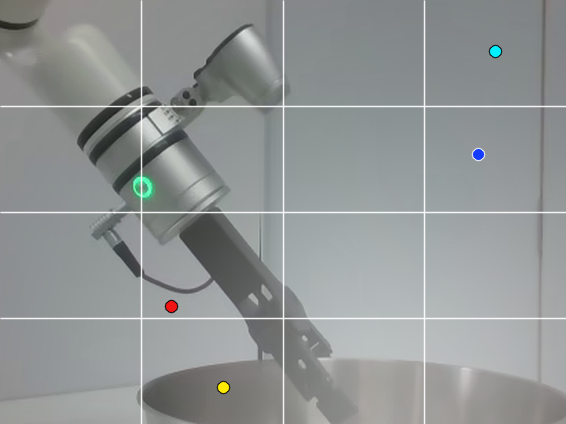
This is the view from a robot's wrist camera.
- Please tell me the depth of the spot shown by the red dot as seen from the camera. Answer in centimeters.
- 91 cm
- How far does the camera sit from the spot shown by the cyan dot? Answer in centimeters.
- 77 cm
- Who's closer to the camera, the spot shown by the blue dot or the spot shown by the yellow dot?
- the spot shown by the yellow dot
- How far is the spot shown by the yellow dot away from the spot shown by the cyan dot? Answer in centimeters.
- 42 cm
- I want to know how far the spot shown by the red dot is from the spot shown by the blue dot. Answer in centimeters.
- 36 cm
